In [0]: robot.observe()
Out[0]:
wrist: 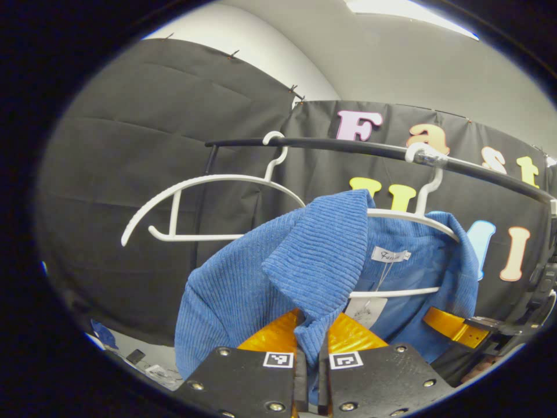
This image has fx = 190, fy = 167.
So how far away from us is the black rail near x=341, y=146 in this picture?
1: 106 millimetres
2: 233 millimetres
2: 233 millimetres
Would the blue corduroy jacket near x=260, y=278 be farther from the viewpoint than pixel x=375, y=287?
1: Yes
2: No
2: No
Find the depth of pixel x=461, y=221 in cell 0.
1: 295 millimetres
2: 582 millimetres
2: 582 millimetres
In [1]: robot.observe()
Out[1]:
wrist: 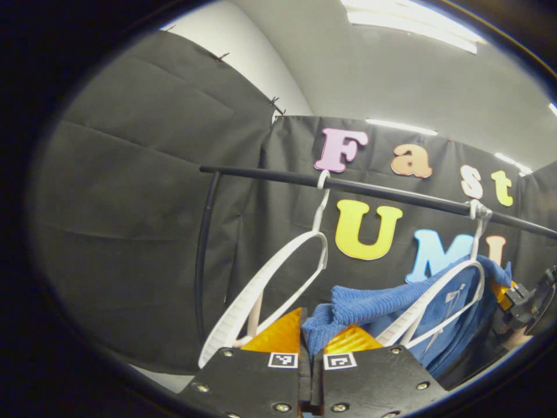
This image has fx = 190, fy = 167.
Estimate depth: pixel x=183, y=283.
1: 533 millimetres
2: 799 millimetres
2: 799 millimetres
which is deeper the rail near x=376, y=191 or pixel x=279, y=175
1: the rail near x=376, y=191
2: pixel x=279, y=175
2: pixel x=279, y=175
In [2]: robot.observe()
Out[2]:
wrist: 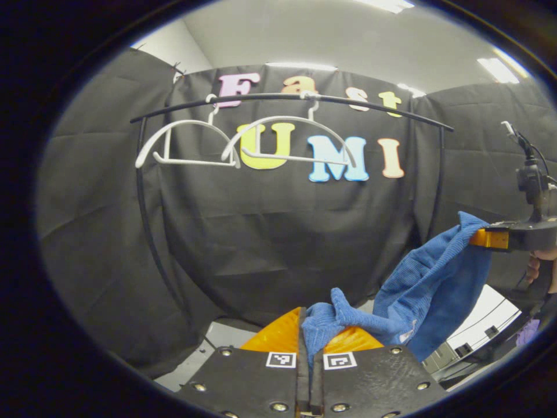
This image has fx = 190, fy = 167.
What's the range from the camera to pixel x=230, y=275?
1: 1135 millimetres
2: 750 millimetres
1: 1135 millimetres
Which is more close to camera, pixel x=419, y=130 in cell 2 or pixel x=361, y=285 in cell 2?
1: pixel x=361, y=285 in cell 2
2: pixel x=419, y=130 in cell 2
2: pixel x=419, y=130 in cell 2
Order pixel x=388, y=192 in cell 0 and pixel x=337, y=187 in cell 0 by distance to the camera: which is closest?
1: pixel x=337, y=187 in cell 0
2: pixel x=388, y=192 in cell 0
2: pixel x=388, y=192 in cell 0
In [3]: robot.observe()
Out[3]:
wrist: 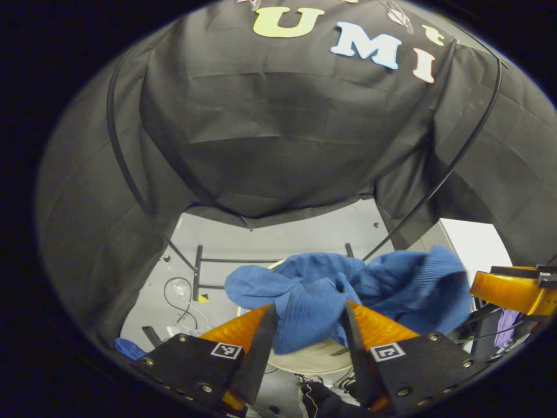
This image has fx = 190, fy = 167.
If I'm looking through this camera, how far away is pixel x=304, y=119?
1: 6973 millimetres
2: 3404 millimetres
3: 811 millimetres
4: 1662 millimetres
3: 811 millimetres
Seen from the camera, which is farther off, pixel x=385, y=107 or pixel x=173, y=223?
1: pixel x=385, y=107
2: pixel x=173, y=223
2: pixel x=173, y=223
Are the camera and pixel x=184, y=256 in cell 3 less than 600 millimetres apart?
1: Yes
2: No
2: No
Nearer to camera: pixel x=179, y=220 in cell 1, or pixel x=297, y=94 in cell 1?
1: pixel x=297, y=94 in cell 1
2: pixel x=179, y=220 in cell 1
2: pixel x=179, y=220 in cell 1
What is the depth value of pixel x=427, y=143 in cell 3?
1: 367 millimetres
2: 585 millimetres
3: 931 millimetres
3: 931 millimetres
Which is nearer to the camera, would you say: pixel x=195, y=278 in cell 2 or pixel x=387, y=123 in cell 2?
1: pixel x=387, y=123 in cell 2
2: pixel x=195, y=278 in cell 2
1: pixel x=387, y=123 in cell 2
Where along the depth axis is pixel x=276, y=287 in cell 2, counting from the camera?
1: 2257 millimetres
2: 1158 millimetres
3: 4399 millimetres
2: 1158 millimetres
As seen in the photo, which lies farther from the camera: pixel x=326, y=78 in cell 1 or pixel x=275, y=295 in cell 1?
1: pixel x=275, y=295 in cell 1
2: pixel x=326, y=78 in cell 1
2: pixel x=326, y=78 in cell 1
